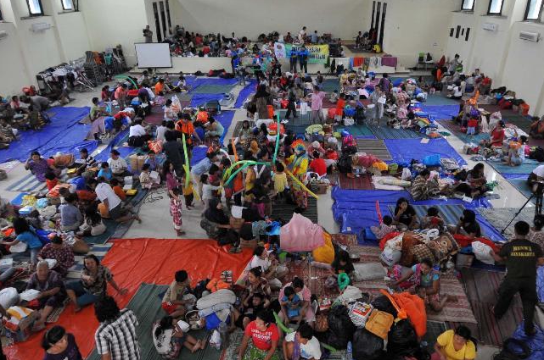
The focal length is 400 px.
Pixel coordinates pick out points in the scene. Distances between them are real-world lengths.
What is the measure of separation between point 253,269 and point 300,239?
148 centimetres

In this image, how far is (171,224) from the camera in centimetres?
826

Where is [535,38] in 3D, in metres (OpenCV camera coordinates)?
(9.11, -4.89, 13.51)

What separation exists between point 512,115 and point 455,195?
7.25 meters

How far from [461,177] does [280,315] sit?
6.11m

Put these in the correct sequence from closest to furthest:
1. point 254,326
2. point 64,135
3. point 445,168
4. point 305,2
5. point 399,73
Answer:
point 254,326
point 445,168
point 64,135
point 399,73
point 305,2

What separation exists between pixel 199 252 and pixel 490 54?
15.4 meters

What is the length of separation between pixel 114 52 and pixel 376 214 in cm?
1762

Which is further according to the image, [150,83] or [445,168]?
[150,83]

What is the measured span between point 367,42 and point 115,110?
1486 cm

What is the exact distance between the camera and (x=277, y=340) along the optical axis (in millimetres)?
5010

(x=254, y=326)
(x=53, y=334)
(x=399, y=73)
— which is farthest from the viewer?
(x=399, y=73)

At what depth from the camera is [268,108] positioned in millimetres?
12584

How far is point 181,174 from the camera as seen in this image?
9763mm

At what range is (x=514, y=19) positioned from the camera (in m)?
15.1

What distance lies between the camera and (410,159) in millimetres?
10823

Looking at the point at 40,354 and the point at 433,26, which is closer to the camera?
the point at 40,354

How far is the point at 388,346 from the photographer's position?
16.4 feet

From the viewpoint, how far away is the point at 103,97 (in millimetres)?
15499

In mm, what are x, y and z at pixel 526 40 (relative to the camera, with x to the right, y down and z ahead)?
(9209, -5060, 14164)

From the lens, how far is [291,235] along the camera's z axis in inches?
276

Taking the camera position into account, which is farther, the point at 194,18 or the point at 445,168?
the point at 194,18

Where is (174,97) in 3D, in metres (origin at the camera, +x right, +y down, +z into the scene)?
(-3.32, -2.81, 13.59)
